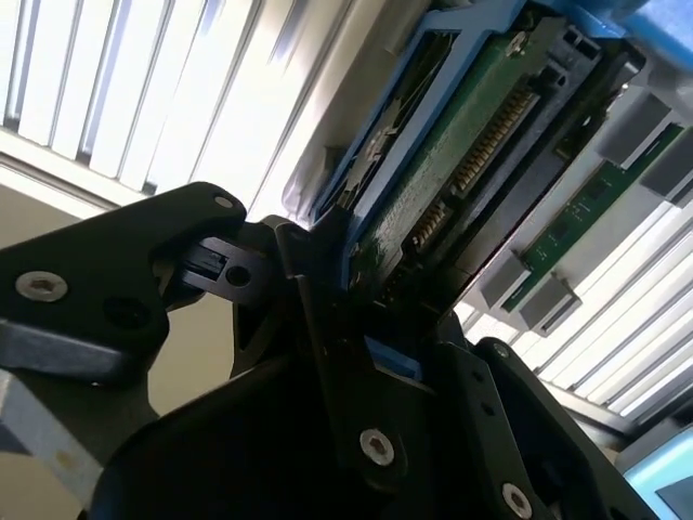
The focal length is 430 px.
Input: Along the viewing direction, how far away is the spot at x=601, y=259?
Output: 28.4 cm
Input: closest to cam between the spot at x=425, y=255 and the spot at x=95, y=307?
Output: The spot at x=95, y=307
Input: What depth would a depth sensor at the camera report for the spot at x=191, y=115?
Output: 25.4 cm
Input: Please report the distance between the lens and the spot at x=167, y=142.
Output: 26.3 cm
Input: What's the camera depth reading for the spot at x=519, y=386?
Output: 10.6 cm
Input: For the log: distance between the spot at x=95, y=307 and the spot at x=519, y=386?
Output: 9.4 cm
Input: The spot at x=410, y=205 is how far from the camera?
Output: 11.6 cm
